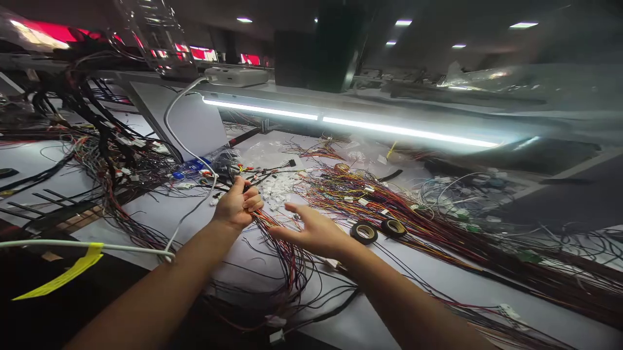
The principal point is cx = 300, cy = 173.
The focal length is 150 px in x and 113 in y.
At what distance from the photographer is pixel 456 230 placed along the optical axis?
16.31 inches

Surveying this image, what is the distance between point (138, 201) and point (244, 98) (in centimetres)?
49.5

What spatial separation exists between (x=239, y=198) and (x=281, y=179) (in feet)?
0.879

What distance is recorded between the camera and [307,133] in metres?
0.918

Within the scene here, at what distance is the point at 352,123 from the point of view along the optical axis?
29.5 centimetres

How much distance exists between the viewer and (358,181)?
0.521m

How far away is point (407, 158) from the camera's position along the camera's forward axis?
0.698 meters

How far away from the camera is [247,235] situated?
36.9 centimetres

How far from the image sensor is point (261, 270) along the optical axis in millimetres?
309

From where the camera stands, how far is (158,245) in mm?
338

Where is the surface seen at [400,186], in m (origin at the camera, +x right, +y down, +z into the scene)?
(0.351, 0.062, 0.539)

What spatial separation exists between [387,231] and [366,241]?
0.238 feet

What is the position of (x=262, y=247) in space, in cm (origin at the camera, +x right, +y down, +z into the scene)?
(-8.8, 22.5, 35.3)

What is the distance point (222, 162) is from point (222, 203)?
275mm

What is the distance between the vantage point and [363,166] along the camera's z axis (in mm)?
606

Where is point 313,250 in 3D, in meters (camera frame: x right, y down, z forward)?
(0.018, 0.141, 0.213)

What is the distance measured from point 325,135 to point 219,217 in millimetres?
795
